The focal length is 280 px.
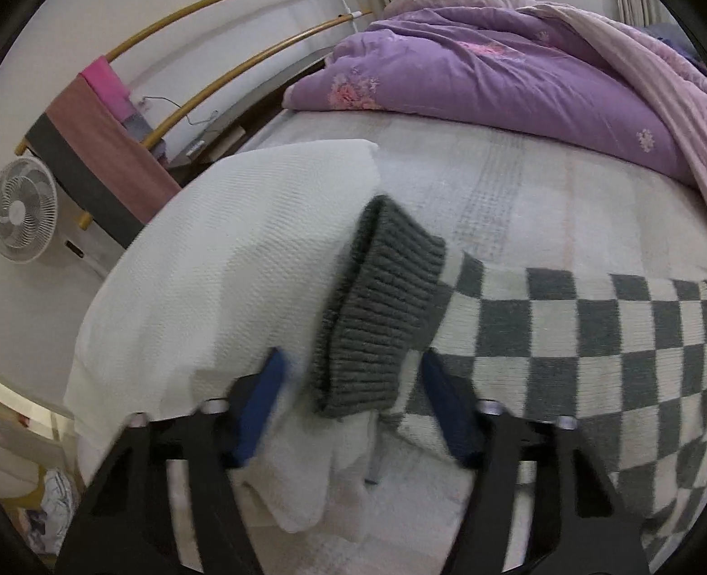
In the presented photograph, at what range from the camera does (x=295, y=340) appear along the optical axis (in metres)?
0.15

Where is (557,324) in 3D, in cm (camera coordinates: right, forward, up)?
(18.0, 19.5, -3.3)

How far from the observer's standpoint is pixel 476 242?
263 millimetres

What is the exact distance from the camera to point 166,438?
0.06m

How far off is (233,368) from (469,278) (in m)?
0.21

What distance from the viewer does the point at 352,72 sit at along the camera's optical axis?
424 mm

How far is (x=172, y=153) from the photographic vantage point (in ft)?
3.55

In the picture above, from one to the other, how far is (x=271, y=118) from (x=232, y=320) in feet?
4.72

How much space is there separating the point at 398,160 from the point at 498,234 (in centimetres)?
18.4

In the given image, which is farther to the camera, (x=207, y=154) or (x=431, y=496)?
(x=207, y=154)

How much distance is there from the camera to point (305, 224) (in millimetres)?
167

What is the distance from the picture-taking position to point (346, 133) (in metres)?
0.44

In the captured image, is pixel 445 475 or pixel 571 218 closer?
pixel 445 475

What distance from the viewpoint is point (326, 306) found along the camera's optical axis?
0.16 meters

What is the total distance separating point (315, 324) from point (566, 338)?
211mm

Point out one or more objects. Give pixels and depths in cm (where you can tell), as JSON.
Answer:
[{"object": "ribbed grey cuff", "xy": [379, 308]}, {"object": "folded white cloth", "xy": [242, 263], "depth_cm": 16.3}, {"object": "fan", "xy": [18, 210]}, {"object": "purple quilt", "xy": [509, 77], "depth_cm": 29.1}]

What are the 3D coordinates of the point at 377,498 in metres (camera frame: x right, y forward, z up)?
(0.020, 0.177, -0.172)

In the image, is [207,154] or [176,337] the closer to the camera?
[176,337]
